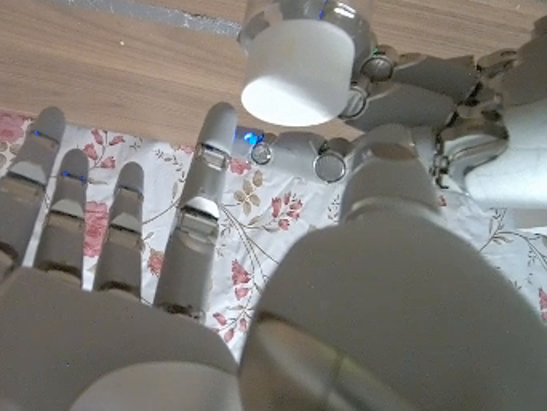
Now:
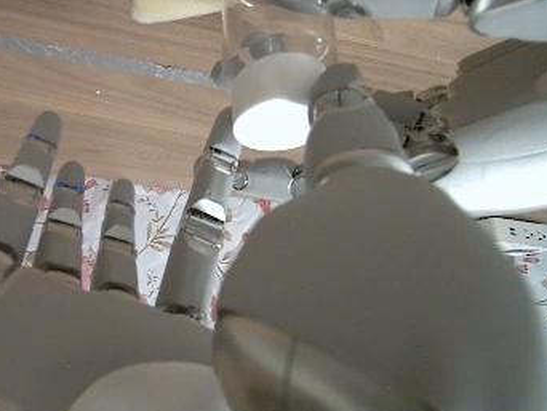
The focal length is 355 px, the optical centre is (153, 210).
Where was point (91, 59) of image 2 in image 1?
[114, 7]
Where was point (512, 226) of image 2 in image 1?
out of view
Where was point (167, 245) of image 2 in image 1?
hidden
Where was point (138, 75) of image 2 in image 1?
[164, 25]
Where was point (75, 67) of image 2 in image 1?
[98, 15]
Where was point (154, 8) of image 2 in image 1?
out of view
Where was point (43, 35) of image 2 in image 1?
out of view
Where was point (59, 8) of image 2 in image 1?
out of view
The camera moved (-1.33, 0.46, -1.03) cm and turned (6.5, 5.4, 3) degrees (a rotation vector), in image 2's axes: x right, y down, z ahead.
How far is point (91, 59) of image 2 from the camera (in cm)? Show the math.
In image 1: (114, 7)
Lens distortion: small, but non-square pixels can throw off triangulation
Depth ≈ 32.5 cm
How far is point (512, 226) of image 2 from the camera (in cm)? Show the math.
In image 1: out of view, so can't triangulate
Depth ≈ 65.5 cm
